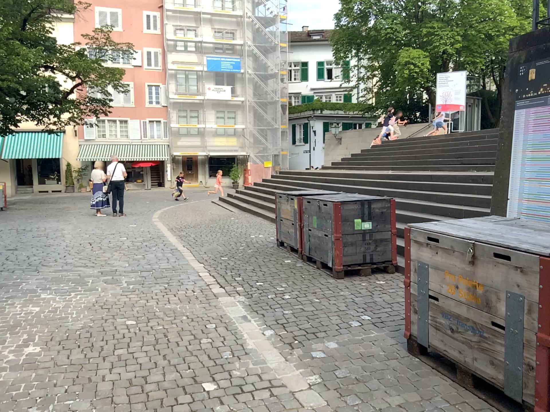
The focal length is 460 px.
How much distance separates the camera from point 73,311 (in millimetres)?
4605

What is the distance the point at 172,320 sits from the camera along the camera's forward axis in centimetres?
438

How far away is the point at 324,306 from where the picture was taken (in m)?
4.64

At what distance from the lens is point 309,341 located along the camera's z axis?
3781 mm

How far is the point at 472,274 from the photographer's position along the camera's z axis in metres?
2.68

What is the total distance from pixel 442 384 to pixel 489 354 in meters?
0.52

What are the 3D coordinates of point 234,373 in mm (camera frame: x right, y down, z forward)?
(-255, 1180, 3229)

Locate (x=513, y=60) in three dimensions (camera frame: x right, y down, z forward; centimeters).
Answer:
(191, -115, 360)

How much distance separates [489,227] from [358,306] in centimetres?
191

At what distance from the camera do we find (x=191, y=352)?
361 centimetres

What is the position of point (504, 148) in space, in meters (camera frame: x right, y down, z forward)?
(1.92, -0.48, 3.75)

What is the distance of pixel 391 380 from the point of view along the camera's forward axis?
306cm

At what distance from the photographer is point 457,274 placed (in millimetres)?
2803

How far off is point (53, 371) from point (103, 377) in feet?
1.30

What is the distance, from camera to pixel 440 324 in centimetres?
298
